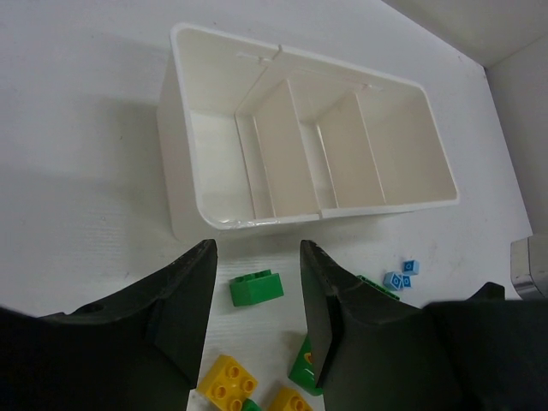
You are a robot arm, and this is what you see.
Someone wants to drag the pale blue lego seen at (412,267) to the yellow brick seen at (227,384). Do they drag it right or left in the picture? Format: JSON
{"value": "left"}
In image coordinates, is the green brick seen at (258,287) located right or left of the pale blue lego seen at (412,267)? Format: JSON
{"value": "left"}
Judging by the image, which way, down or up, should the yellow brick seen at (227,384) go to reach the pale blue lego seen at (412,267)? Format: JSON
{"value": "up"}
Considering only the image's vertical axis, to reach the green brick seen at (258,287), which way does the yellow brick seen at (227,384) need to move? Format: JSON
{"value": "up"}
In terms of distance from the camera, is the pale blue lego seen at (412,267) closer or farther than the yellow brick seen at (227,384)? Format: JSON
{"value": "farther"}
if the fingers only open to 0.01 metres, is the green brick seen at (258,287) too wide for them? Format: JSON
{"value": true}
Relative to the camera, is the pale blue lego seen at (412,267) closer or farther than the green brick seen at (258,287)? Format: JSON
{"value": "farther"}
